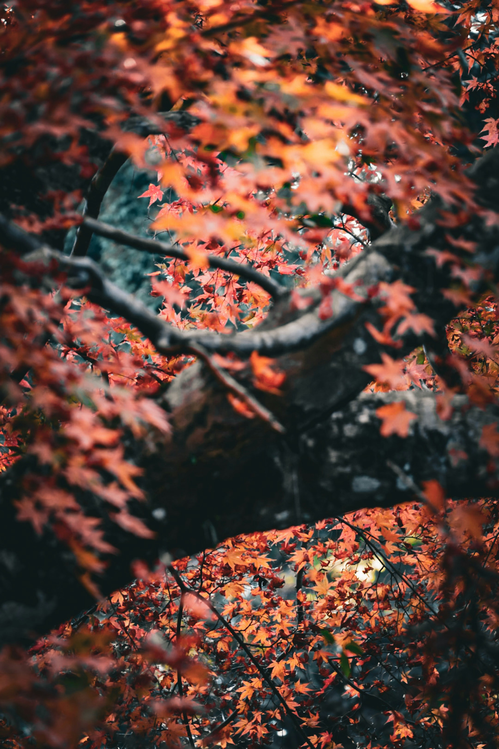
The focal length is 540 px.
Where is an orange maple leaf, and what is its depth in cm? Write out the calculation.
Pixel: (388, 373)
Edge pixels: (368, 364), (406, 383)
Span in the image = √((406 − 368)² + (383 − 364)²) = 42 px
True span ≈ 5.5 cm
Distance from the camera = focal length × true span / span in the image = 540 × 5.5 / 42 = 70.7 cm
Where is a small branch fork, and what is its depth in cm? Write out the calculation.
Pixel: (184, 256)
Edge pixels: (82, 223), (287, 290)
Span in the image = √((287 − 82)² + (290 − 223)²) = 216 px
True span ≈ 31.1 cm
Distance from the camera = focal length × true span / span in the image = 540 × 31.1 / 216 = 77.8 cm
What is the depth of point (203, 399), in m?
0.72
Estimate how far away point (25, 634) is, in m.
0.68
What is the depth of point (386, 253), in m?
0.77
